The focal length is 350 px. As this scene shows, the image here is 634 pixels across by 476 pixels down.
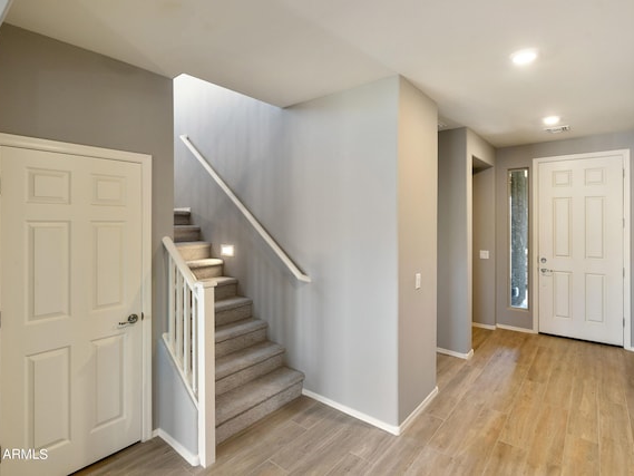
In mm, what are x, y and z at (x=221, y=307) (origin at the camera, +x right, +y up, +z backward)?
(-861, -622, -3172)

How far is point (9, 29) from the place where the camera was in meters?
1.87

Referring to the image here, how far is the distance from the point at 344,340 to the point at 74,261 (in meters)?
1.94

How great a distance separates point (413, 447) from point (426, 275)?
1.26 m

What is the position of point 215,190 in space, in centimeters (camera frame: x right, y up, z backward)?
(-112, 53, -389)

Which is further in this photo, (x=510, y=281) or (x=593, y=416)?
(x=510, y=281)

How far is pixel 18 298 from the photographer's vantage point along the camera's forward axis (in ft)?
6.30

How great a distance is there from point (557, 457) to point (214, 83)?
11.4 feet

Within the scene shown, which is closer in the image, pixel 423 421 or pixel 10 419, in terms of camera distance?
pixel 10 419

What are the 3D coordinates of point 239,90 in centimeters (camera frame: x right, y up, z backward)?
(-61, 116, -277)

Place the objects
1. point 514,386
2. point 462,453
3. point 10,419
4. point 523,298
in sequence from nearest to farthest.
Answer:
point 10,419 < point 462,453 < point 514,386 < point 523,298

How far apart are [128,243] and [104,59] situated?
1.17 metres

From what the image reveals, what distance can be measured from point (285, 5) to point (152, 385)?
2471 mm

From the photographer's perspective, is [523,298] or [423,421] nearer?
[423,421]

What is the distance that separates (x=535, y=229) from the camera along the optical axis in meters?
4.61

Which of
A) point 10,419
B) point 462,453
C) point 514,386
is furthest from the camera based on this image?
point 514,386

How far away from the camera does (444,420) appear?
2671 millimetres

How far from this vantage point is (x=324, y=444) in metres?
2.40

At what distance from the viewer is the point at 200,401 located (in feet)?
7.09

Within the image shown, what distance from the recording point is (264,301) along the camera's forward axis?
338 centimetres

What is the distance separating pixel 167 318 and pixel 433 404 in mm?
2251

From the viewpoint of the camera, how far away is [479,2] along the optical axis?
164cm

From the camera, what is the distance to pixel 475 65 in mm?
2306
